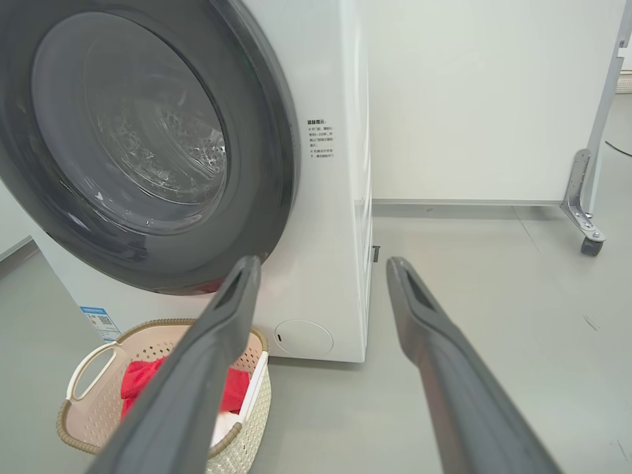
Query: If I'm looking through this camera, how far away is the spot at (72, 368)?
Result: 64.9 centimetres
Query: How far is it from the spot at (595, 32) over to the spot at (495, 139)?
Result: 27.8 centimetres
Query: Okay, the spot at (75, 444) versus the spot at (495, 139): which one's closer to the camera?
Result: the spot at (75, 444)
Query: closest to cam between the spot at (595, 32) and the spot at (232, 127)?
Result: the spot at (232, 127)
